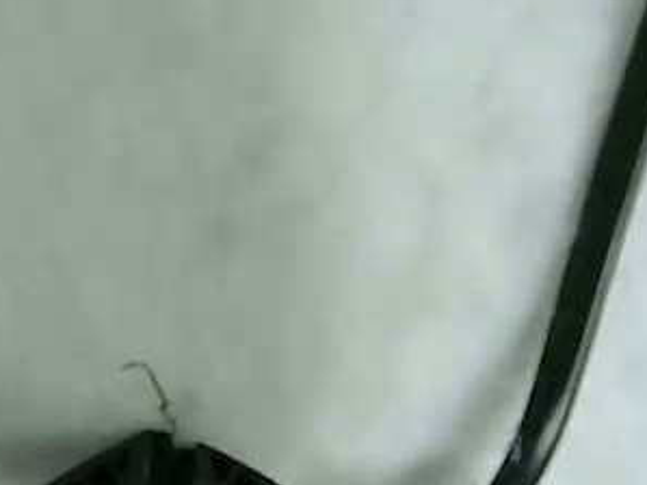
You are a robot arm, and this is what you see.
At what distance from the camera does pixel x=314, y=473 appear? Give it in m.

0.146 metres or so.

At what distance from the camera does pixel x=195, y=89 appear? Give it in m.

0.131 metres or so.

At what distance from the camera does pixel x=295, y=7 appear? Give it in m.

0.132 metres or so.

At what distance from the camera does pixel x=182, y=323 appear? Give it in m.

0.137 metres or so.

